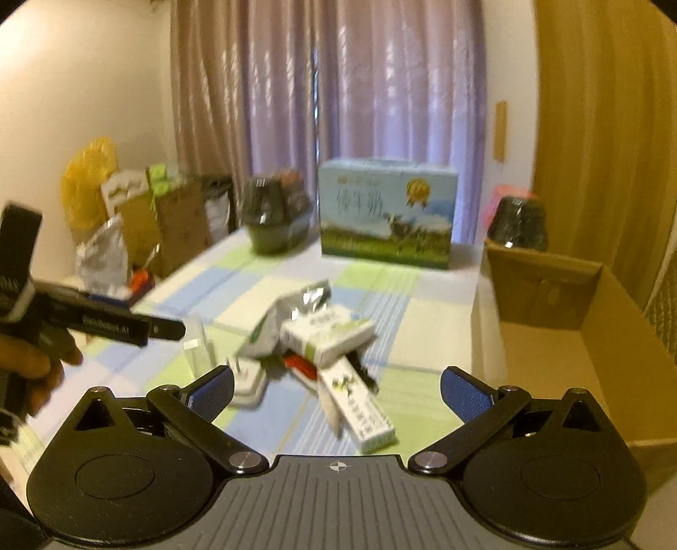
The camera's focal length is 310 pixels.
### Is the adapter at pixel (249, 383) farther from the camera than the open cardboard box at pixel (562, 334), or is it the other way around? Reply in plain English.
It's the open cardboard box.

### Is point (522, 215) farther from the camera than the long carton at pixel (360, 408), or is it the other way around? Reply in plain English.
It's point (522, 215).

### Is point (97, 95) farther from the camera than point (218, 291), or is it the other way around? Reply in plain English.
It's point (97, 95).

